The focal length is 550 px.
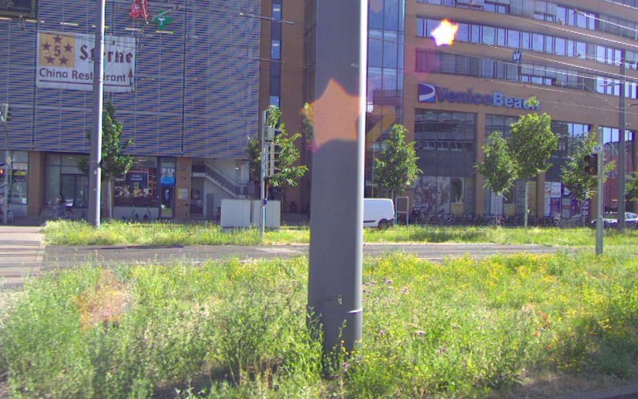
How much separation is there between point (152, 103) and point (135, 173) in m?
5.21

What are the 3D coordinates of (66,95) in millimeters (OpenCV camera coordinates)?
(-18274, -7261, 37402)

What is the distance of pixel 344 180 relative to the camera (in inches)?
175

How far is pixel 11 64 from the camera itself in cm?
3625

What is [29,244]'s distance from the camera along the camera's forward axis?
46.2 ft

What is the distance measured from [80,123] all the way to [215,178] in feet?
35.5

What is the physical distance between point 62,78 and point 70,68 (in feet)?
2.89

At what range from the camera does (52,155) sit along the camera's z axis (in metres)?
39.7

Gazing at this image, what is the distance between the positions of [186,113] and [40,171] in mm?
11761

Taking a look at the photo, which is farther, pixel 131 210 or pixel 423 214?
pixel 423 214

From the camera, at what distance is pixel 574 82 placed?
61028 millimetres

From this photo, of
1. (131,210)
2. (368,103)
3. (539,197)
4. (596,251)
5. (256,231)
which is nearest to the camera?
(596,251)

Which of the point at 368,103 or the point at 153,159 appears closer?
the point at 153,159

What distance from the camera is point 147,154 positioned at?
131ft

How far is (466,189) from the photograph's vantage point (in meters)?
55.4

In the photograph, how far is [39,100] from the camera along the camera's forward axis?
36.9 metres

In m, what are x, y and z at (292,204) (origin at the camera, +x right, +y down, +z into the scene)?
(-2.41, 0.39, 48.40)

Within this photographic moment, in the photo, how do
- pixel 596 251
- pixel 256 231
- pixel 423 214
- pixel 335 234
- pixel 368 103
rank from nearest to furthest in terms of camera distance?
pixel 335 234, pixel 596 251, pixel 256 231, pixel 368 103, pixel 423 214

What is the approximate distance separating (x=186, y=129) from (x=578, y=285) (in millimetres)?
34694

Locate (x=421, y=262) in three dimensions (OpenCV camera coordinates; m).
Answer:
(2.13, 1.29, 11.96)

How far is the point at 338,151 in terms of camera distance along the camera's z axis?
4.48 meters

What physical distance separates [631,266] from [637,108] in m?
63.4

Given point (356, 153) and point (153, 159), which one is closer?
point (356, 153)
